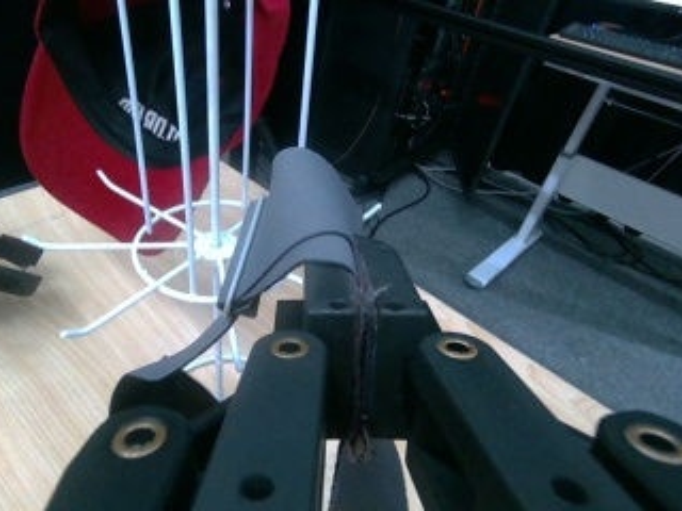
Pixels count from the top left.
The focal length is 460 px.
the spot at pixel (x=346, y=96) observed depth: 1.73 m
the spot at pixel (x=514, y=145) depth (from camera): 2.15 m
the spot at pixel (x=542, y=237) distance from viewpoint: 1.88 m
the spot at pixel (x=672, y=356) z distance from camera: 1.49 m
